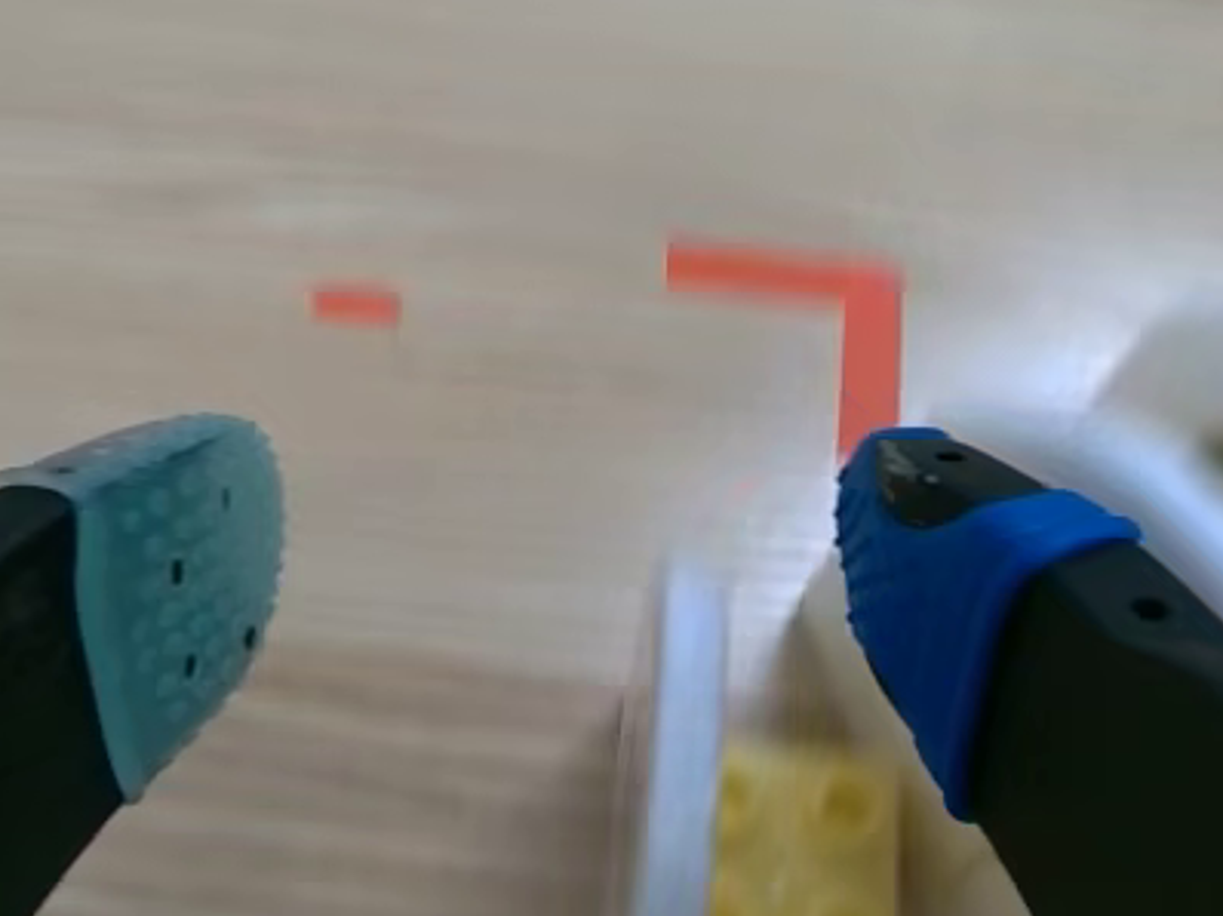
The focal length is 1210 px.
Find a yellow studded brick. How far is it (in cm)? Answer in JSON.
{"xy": [809, 874], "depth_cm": 17.0}
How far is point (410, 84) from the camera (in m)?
0.23
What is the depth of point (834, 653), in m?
0.19
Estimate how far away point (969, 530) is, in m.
0.11
